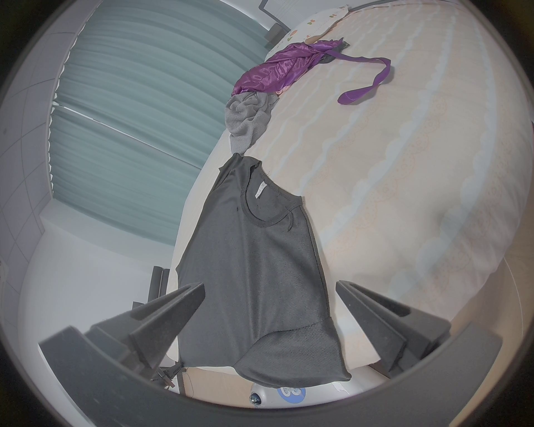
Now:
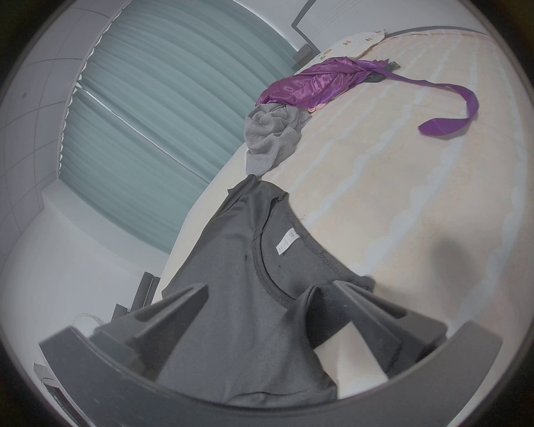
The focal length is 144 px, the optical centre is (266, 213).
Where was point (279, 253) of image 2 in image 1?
[256, 197]
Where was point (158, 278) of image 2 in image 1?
[167, 269]
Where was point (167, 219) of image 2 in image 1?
[166, 211]
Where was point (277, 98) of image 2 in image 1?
[248, 87]
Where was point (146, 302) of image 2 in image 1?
[160, 293]
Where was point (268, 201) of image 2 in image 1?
[248, 169]
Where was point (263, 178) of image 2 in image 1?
[244, 154]
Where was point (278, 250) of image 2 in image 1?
[256, 196]
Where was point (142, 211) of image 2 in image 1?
[141, 209]
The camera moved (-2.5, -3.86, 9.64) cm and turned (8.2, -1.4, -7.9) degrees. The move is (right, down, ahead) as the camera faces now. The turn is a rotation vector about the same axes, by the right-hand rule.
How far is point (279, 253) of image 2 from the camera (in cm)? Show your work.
In image 1: (256, 197)
Lens distortion: small
Corrected for the turn = (256, 197) rotated by (-8.2, 1.4, 7.9) degrees = (260, 217)
Parallax in y = 217 − 253 = -36 px
Pixels from centre = 217 − 213 = 4 px
Depth = (focal length × move down − pixels from centre × move ahead) / parallax = (144 × (-3.86) − 4 × 9.64) / (-36) = (-555.84 − 38.56) / (-36) = -594.4 / (-36) = 16.5 cm
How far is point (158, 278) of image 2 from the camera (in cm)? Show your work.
In image 1: (167, 269)
Lens distortion: too large to triangulate
Estimated depth ≈ 182.2 cm
